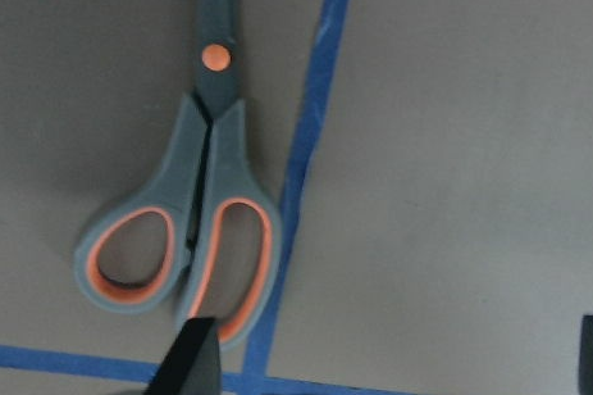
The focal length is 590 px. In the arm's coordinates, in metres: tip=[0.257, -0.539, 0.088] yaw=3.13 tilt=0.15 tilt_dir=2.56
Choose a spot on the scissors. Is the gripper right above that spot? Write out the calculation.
Scissors: pixel (205, 177)
Going straight down, the gripper lands at: (350, 255)
Error right in the image ~ -0.057 m
Error up in the image ~ 0.038 m
Image right, in the arm's axes = (cos(yaw), sin(yaw)) = (cos(3.13), sin(3.13)) = (-1.000, 0.012)
Image up, in the arm's axes = (-sin(yaw), cos(yaw)) = (-0.012, -1.000)
Move = error right * image right + error up * image up = -0.057 * (-1.000, 0.012) + 0.038 * (-0.012, -1.000) = (0.057, -0.039) m
New position = tip + move = (0.257, -0.539) + (0.057, -0.039) = (0.314, -0.578) m
Distance to move = sqrt(0.057**2 + (-0.039)**2) = 0.069 m
Lined up (within 0.02 m)? 0.069 >= 0.02, so no
